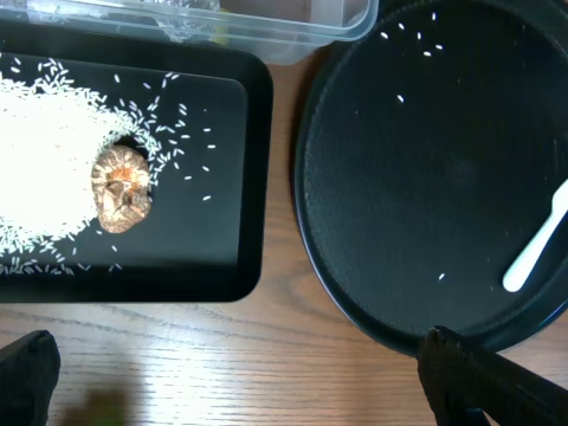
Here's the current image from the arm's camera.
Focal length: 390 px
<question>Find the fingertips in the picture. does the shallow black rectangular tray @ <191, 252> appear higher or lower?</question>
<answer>higher</answer>
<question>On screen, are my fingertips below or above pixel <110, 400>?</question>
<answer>above</answer>
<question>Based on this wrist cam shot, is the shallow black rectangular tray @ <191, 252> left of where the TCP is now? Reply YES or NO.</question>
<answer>YES</answer>
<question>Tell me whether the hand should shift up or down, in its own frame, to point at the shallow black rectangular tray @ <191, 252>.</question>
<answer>down</answer>
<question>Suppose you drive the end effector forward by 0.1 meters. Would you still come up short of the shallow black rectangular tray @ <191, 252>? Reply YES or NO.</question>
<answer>YES</answer>
